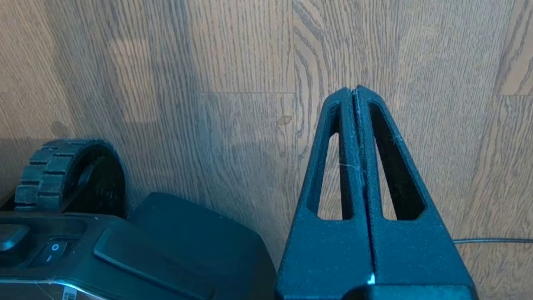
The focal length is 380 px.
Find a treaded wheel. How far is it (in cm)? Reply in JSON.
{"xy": [54, 177], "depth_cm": 42.1}
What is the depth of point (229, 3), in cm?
43.3
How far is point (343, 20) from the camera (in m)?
0.437
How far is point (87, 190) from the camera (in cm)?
45.3
